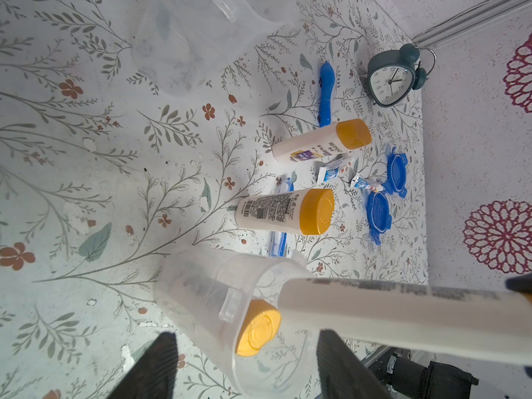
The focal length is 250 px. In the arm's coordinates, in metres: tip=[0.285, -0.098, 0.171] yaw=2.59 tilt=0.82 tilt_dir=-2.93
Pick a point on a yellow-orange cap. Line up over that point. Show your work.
Yellow-orange cap: at (319, 199)
Spot straight below the gripper: (143, 271)
Error right in the image ≈ 0.111 m
Error up in the image ≈ 0.060 m
Image right, in the arm's axes = (cos(yaw), sin(yaw)) = (cos(2.59), sin(2.59)) = (-0.852, 0.524)
Image up, in the arm's axes = (-sin(yaw), cos(yaw)) = (-0.524, -0.852)
Move = error right × image right + error up × image up = 0.111 × (-0.852, 0.524) + 0.060 × (-0.524, -0.852) = (-0.126, 0.007) m
Goal = tip + move = (0.285, -0.098) + (-0.126, 0.007) = (0.159, -0.091) m
Distance to move = √((-0.126)² + 0.007²) = 0.126 m
Already lined up (within 0.02 m)? 0.126 ≥ 0.02, so no
